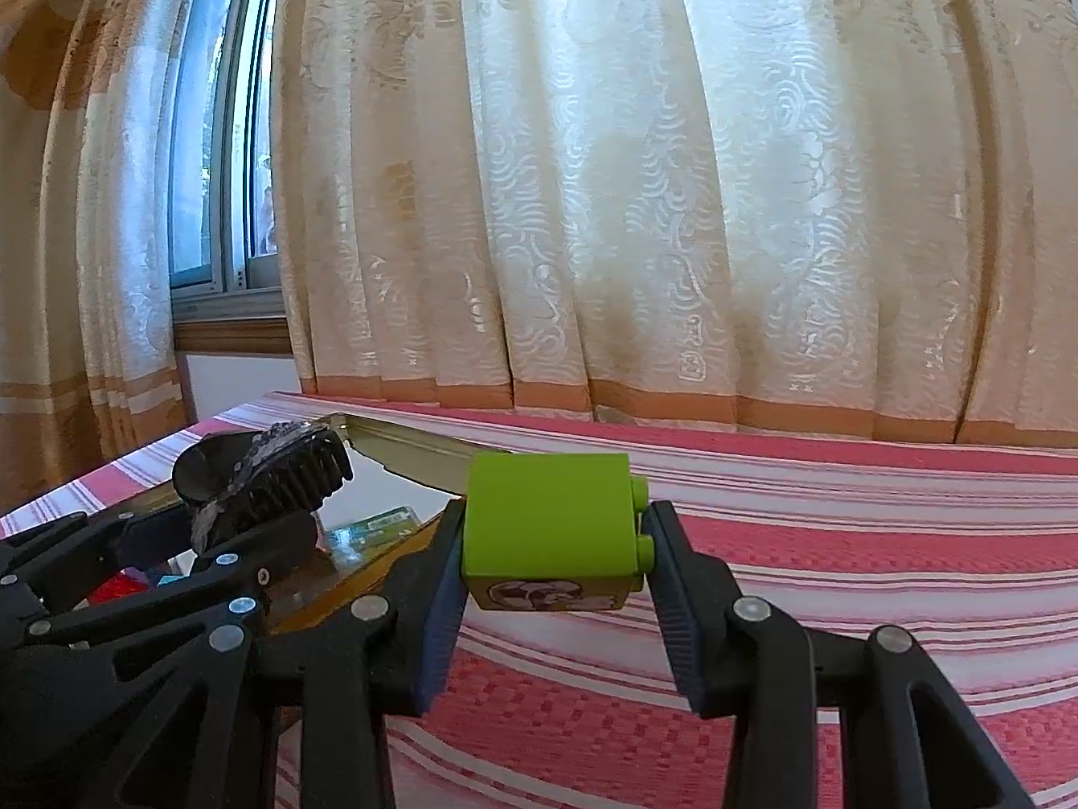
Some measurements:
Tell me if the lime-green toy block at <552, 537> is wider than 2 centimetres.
yep
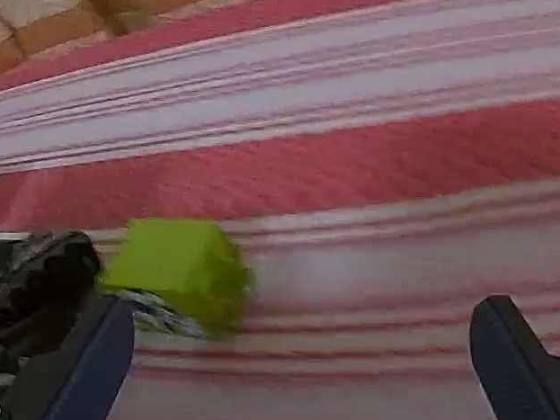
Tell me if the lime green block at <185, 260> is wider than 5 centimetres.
nope
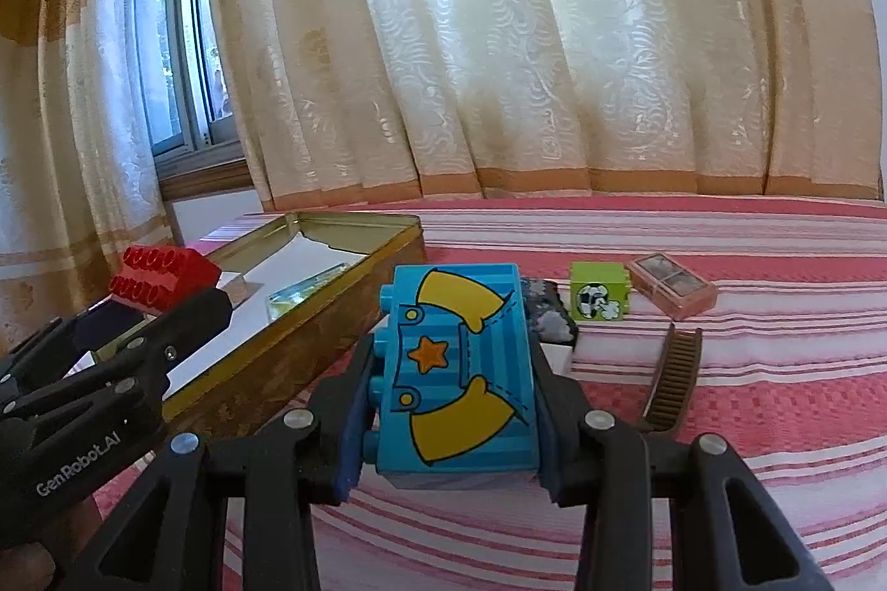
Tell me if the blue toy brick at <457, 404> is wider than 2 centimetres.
yep
